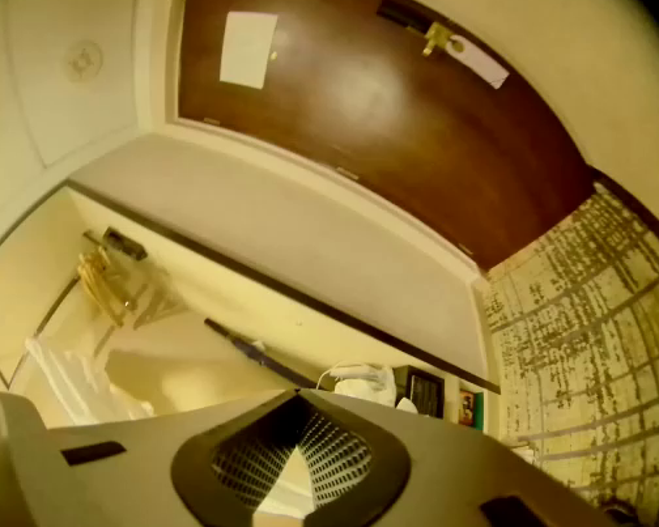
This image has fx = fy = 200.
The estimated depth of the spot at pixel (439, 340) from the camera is 60.0 centimetres.
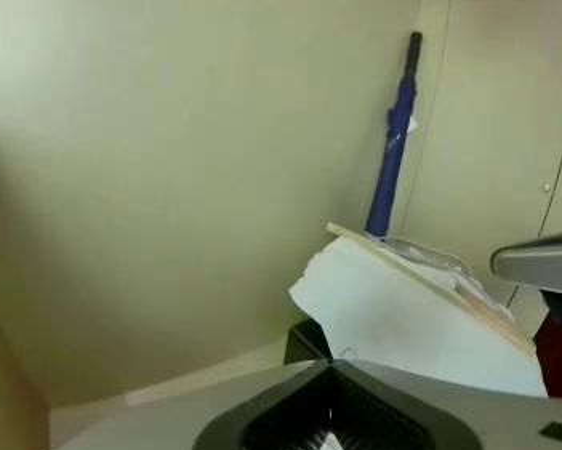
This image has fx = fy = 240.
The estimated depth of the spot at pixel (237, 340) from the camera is 55.6 centimetres.
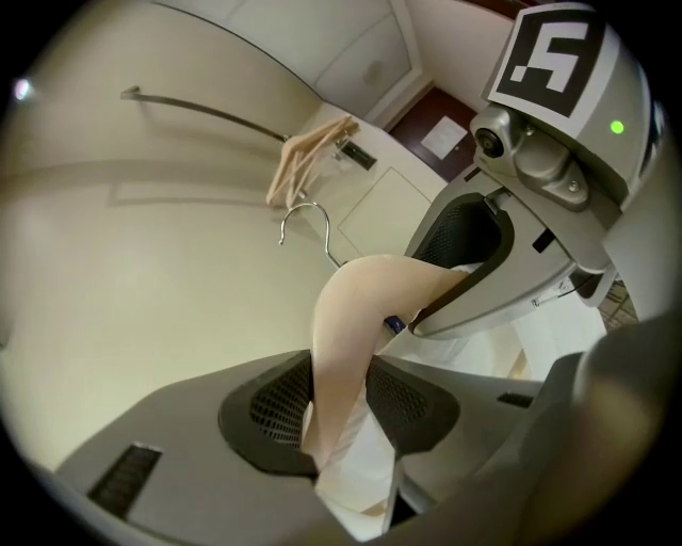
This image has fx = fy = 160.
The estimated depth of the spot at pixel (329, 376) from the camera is 8.2 centimetres.
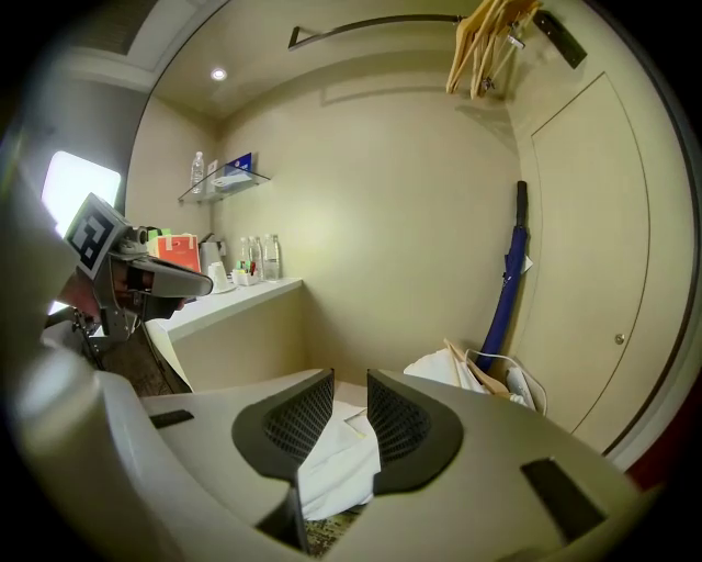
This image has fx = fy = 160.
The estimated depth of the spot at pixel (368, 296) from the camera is 66.5 centimetres.
